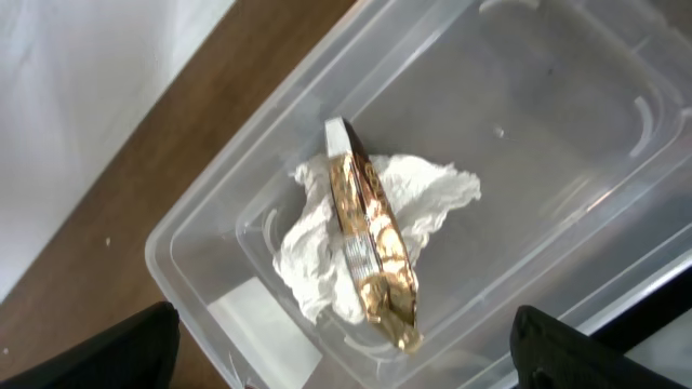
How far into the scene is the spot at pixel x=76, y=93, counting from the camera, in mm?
259
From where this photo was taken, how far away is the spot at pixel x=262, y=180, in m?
0.271
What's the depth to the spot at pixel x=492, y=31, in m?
0.253
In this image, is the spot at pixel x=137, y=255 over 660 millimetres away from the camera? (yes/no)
No
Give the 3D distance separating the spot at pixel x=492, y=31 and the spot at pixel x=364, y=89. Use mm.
100
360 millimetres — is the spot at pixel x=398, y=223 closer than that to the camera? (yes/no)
Yes
